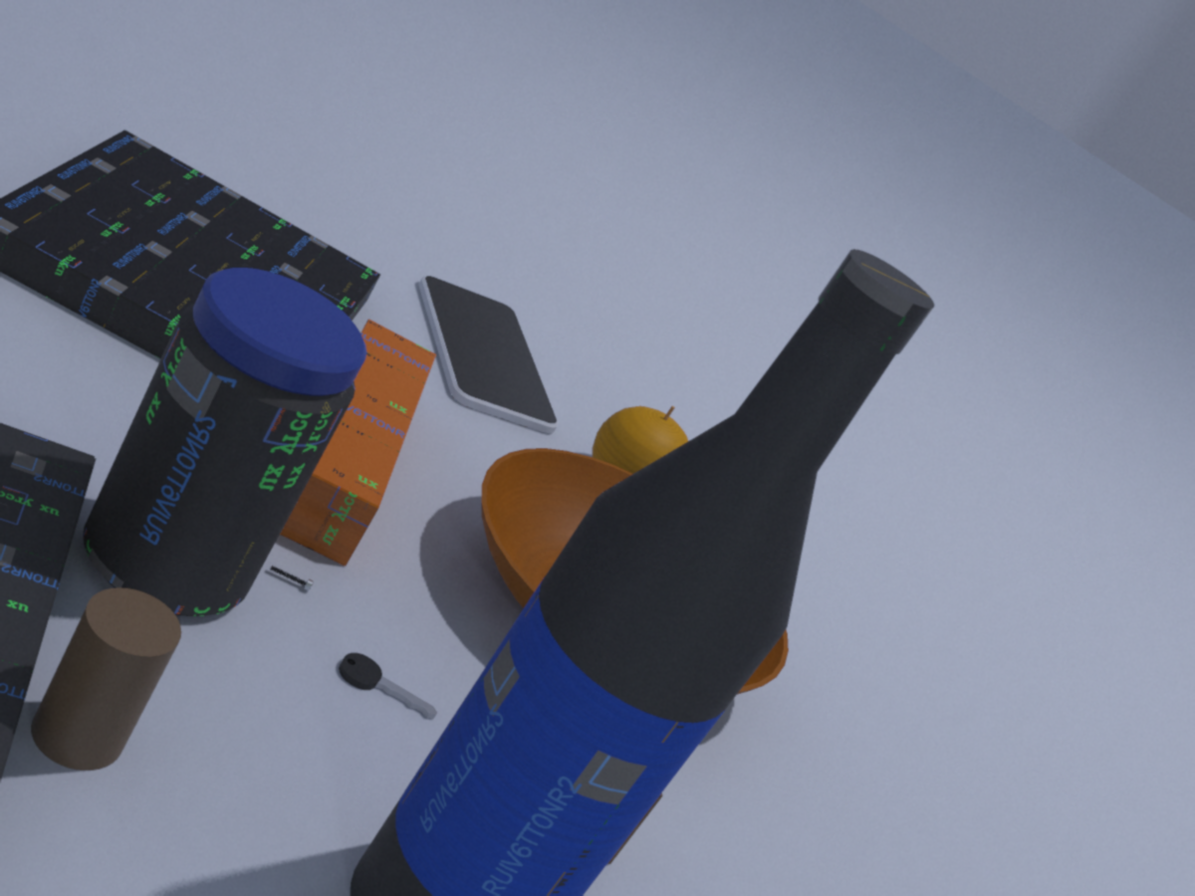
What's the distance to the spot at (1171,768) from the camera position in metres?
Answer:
The spot at (1171,768) appears at a camera distance of 1.016 m.
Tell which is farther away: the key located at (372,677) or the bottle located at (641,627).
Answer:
Of the key located at (372,677) and the bottle located at (641,627), the camera is farther from the key.
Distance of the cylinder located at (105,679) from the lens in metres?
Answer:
The range from the camera to the cylinder located at (105,679) is 0.492 m.
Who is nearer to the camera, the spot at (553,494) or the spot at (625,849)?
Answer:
Comparing the spot at (553,494) and the spot at (625,849), the smaller distance from the camera belongs to the spot at (625,849).
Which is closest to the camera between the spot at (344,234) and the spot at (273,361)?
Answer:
Between the spot at (273,361) and the spot at (344,234), the nearer to the camera turns out to be the spot at (273,361).
